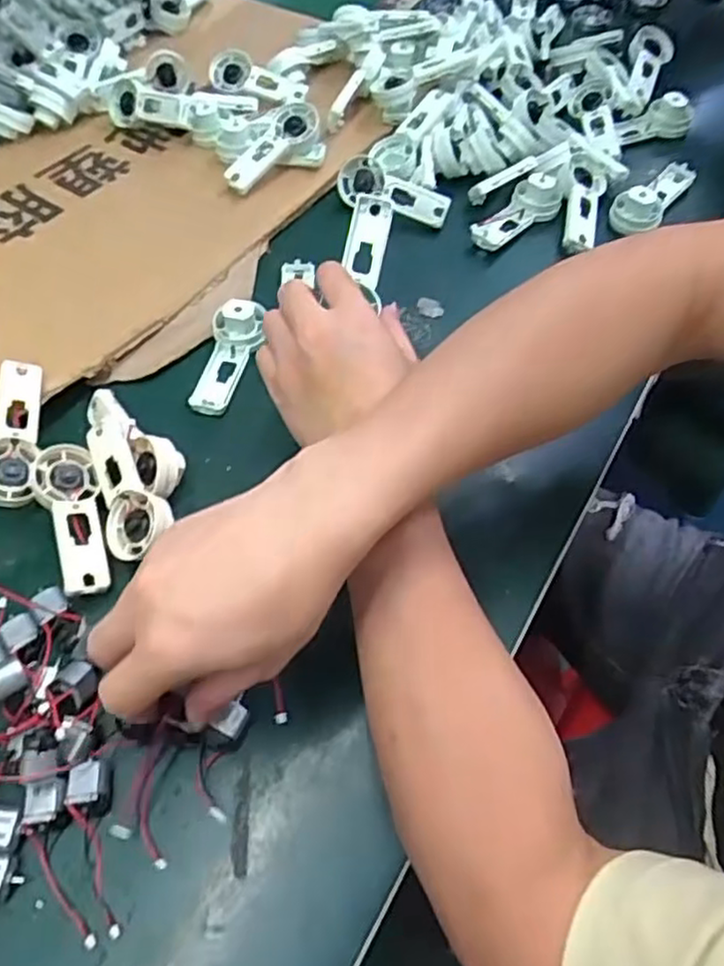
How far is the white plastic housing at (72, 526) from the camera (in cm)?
41.8
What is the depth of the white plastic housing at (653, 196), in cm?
58.0
